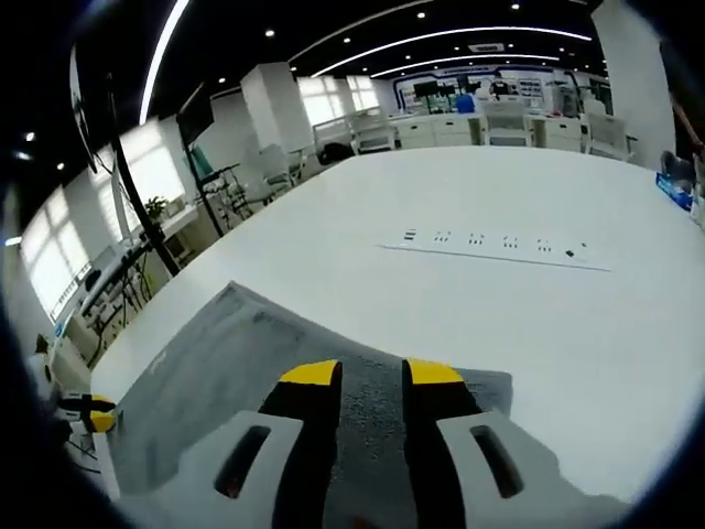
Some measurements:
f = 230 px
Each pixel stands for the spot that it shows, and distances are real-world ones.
A straight line from the spot at pixel (529, 180) to the spot at pixel (438, 427) would be 47 centimeters long.
Taking depth into account, the spot at pixel (329, 181) and the spot at pixel (511, 403) are 66 centimeters apart.
In this image, the depth of the spot at pixel (524, 266) is roughly 20 centimeters.
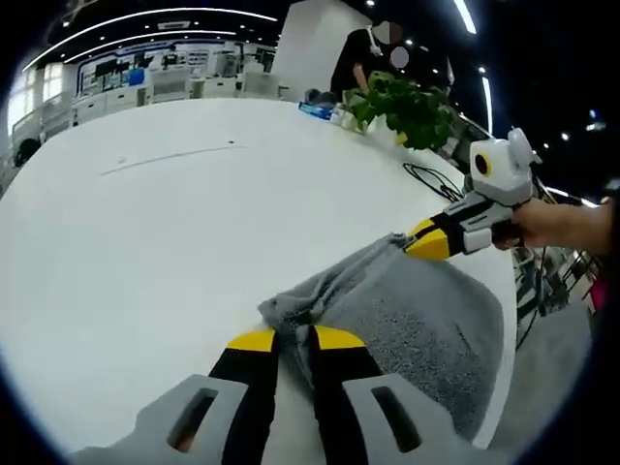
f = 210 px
A straight line from the spot at pixel (221, 82) to the spot at pixel (301, 107) would be 188 centimeters long.
Taking depth into account, the spot at pixel (228, 256) and the spot at pixel (285, 263) are 5 centimeters apart.
In this image, the depth of the spot at pixel (221, 82) is roughly 178 centimeters.
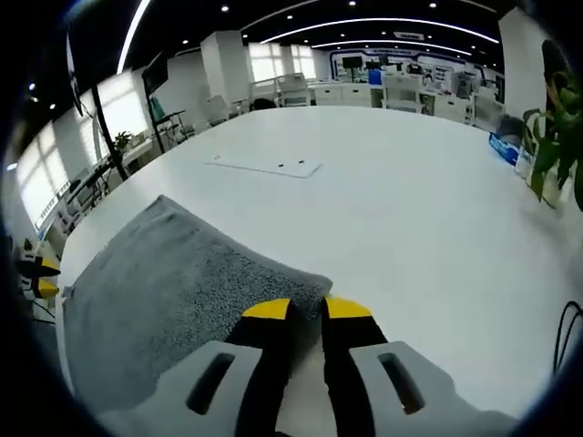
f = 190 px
A straight line from the spot at pixel (175, 302) to the spot at pixel (414, 118) would be 73 centimeters long.
Taking depth into account, the spot at pixel (224, 121) and the spot at pixel (311, 239) are 340 centimeters apart.
In this image, the depth of the spot at pixel (175, 302) is roughly 12 centimeters.
